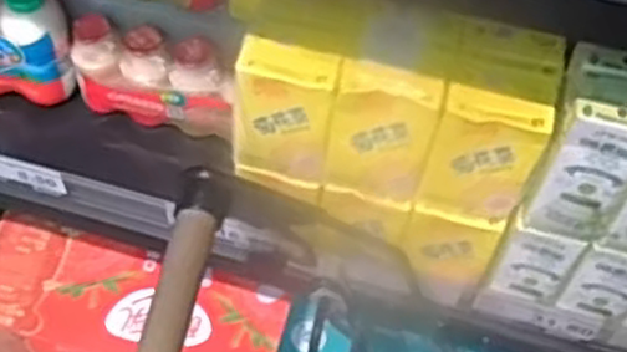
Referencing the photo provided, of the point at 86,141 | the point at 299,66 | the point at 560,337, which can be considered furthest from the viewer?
the point at 86,141

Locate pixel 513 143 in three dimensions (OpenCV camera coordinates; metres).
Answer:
(0.121, -0.019, 0.569)

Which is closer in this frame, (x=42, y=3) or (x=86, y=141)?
(x=42, y=3)

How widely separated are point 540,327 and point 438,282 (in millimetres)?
85

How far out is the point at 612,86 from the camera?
537 mm

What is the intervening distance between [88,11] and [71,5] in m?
0.015

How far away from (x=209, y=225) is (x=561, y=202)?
0.739ft

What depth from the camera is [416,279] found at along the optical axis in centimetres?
70.6

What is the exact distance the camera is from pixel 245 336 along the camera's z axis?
927 mm

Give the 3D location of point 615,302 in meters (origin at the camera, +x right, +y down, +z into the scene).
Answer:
(0.214, 0.092, 0.661)

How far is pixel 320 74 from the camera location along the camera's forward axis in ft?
1.856

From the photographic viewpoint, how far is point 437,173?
23.87 inches

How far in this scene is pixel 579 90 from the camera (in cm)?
53.9

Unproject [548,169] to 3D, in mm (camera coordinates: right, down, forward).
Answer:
(143, -3, 574)

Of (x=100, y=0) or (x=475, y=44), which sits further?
(x=100, y=0)

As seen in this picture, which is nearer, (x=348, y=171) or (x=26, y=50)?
(x=348, y=171)

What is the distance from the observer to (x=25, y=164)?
738 millimetres

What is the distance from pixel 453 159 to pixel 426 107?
4.8cm

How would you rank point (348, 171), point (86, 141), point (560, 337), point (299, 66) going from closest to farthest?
point (299, 66) → point (348, 171) → point (560, 337) → point (86, 141)

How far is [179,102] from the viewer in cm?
74.7

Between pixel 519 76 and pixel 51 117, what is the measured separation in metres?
0.428

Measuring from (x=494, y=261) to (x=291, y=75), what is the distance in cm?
21.6

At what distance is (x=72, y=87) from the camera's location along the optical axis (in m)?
0.782
